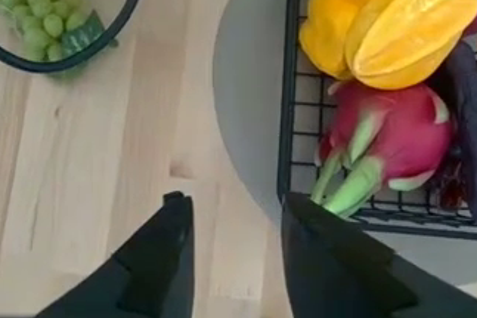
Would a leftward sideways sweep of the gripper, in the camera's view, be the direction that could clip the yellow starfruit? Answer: No
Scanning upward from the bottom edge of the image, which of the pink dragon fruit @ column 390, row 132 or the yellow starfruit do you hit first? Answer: The pink dragon fruit
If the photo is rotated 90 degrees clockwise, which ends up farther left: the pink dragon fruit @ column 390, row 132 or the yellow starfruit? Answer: The pink dragon fruit
